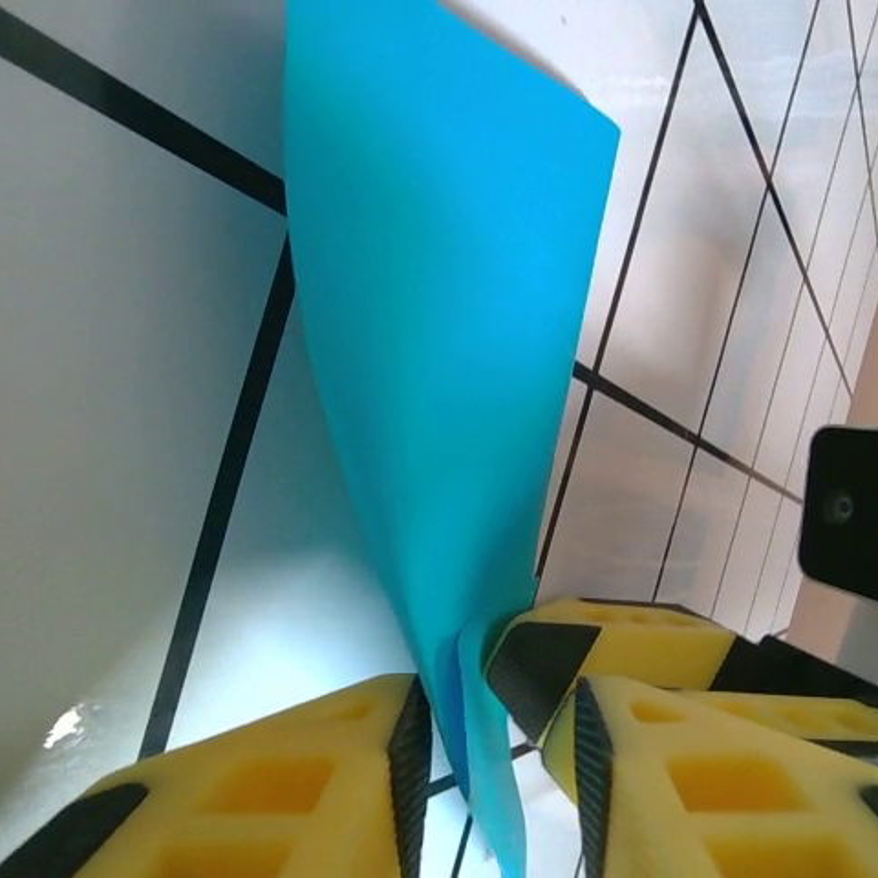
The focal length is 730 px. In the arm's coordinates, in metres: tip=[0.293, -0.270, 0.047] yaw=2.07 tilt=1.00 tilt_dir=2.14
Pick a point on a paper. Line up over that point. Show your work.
Paper: at (441, 366)
Going straight down, the gripper lands at: (298, 612)
Error right in the picture: about 0.029 m
Error up in the picture: about 0.034 m
Picture right, in the arm's axes = (cos(yaw), sin(yaw)) = (cos(2.07), sin(2.07)) = (-0.479, 0.878)
Picture up, in the arm's axes = (-sin(yaw), cos(yaw)) = (-0.878, -0.479)
Move = error right * picture right + error up * picture up = 0.029 * (-0.479, 0.878) + 0.034 * (-0.878, -0.479) = (-0.044, 0.009) m
Target = tip + move = (0.293, -0.270) + (-0.044, 0.009) = (0.249, -0.261) m
Length of the move = sqrt((-0.044)^2 + 0.009^2) = 0.045 m
Lined up before moving (within 0.02 m)? 0.045 >= 0.02, so no
